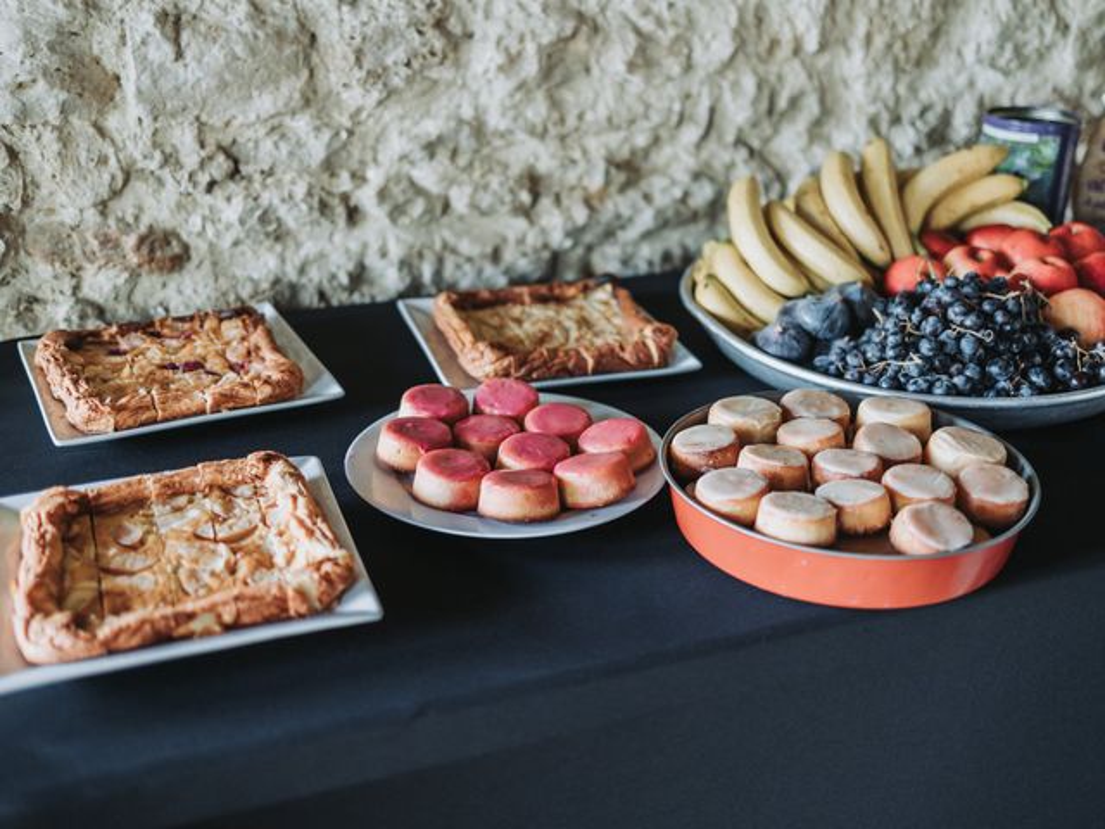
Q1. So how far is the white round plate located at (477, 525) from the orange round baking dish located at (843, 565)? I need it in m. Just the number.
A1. 0.28

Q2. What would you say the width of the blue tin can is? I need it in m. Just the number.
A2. 0.10

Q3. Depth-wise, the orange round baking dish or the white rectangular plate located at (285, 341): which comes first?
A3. orange round baking dish

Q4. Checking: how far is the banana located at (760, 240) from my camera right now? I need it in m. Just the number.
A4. 1.60

